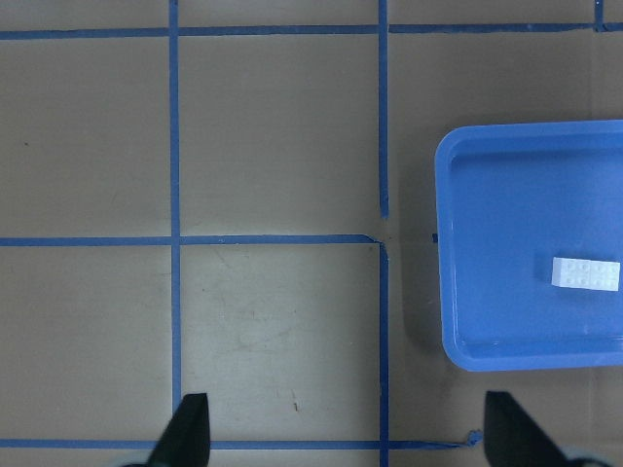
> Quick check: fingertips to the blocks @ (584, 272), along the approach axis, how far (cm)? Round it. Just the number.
34
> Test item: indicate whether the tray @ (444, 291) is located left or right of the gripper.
right
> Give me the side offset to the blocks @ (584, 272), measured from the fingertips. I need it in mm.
287 to the right
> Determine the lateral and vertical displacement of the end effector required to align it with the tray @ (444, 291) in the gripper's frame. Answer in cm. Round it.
13 to the right; 4 down
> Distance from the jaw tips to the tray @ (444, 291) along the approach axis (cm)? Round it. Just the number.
32
